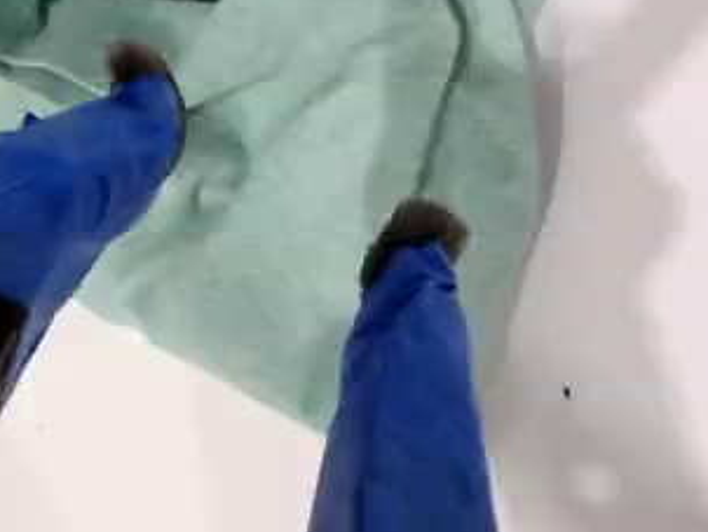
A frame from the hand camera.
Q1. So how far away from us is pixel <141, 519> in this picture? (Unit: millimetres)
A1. approx. 379 millimetres

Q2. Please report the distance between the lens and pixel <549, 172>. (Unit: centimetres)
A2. approx. 31.3 centimetres

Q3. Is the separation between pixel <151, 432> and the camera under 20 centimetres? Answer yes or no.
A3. no

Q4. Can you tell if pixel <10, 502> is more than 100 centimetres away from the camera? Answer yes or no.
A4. no

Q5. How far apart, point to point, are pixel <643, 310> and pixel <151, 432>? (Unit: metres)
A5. approx. 0.166 metres

